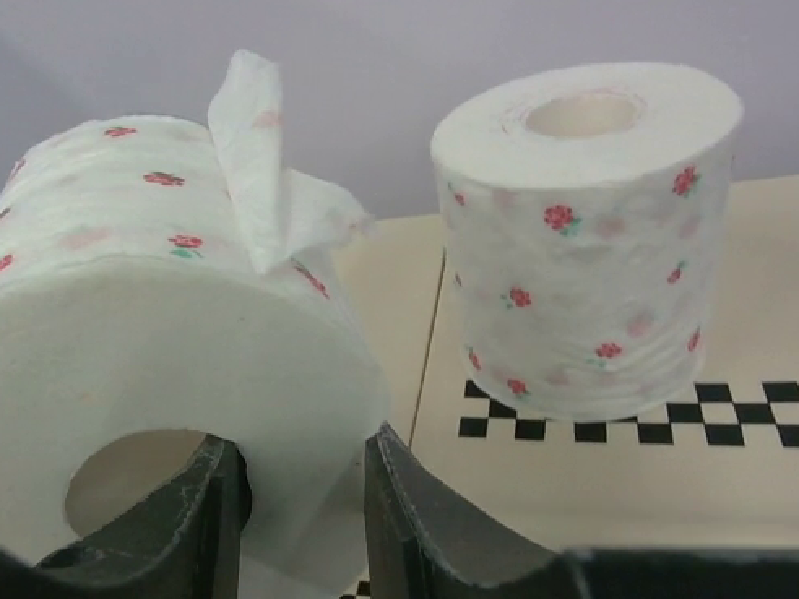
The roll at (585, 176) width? 9.9cm.
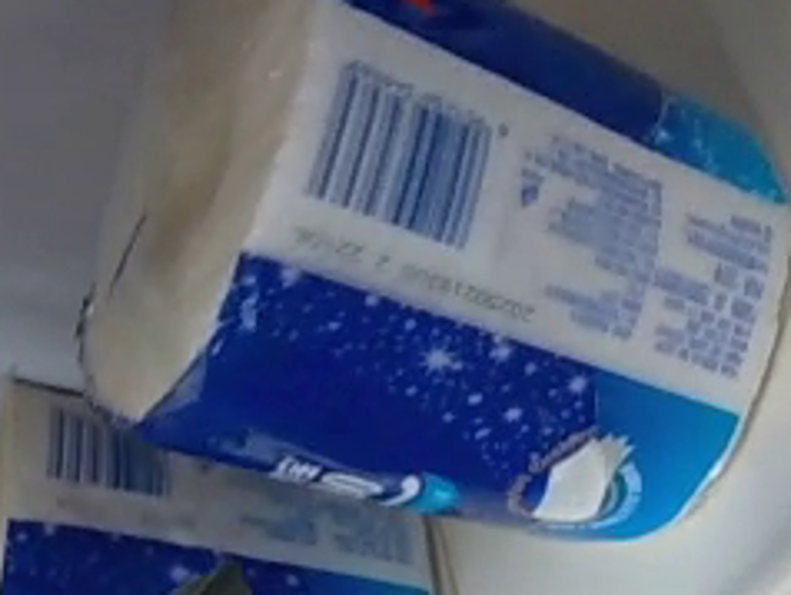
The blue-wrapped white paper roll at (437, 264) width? 9.3cm.
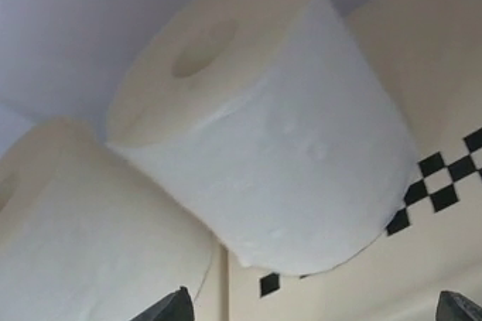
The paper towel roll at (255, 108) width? 10.0cm.
